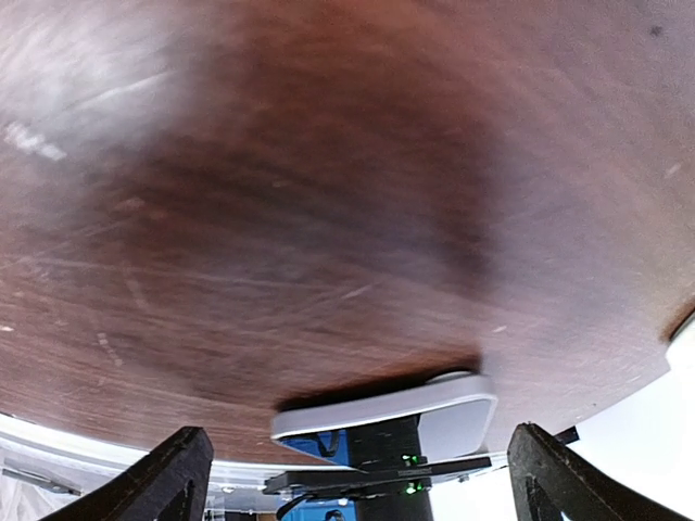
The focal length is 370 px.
1. The phone at x=384, y=418 — depth?
roughly 9.6 cm
2. Distance of pixel x=366, y=269 from the lens?
roughly 6.5 cm
3. Order pixel x=207, y=216 and pixel x=468, y=361 by distance to the camera: which is closest?
pixel x=207, y=216
4. Distance of pixel x=200, y=466 from the lens?
roughly 9.2 cm
